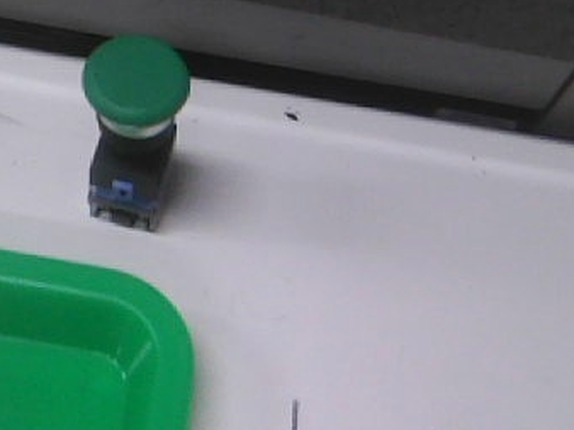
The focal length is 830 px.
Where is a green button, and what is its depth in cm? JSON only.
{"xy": [136, 77], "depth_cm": 29.2}
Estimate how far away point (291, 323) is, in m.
0.34
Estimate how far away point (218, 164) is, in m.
0.37
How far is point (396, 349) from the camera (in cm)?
34.1
